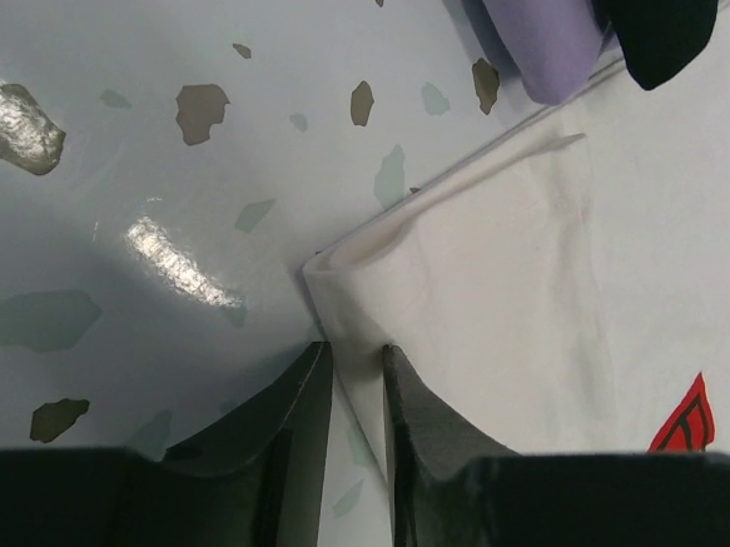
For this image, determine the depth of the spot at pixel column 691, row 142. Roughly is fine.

about 29 cm

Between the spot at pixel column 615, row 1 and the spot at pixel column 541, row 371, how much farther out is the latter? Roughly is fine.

about 5 cm

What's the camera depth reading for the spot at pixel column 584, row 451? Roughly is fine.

about 25 cm

